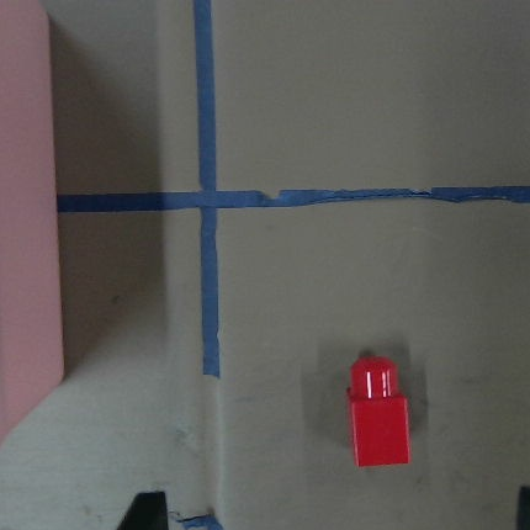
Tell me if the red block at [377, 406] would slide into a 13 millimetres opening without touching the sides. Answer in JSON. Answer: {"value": false}
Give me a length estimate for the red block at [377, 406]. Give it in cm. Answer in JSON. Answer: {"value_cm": 5.9}
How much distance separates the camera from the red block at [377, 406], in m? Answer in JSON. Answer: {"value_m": 0.315}
